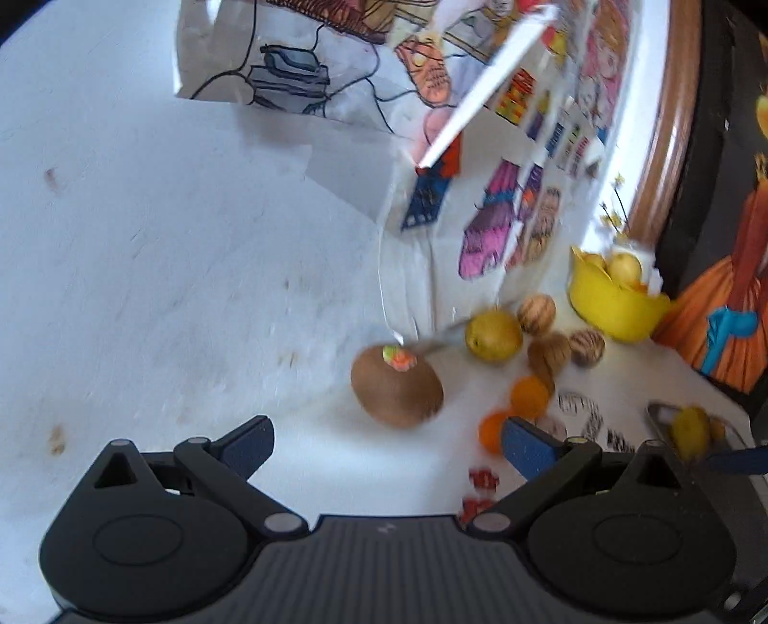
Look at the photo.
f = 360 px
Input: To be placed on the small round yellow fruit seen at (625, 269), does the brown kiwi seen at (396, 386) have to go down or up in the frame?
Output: up
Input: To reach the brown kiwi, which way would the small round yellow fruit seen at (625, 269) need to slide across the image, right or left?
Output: left
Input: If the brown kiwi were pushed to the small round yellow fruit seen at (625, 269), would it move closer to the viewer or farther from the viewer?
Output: farther
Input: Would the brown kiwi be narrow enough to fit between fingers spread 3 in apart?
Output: yes
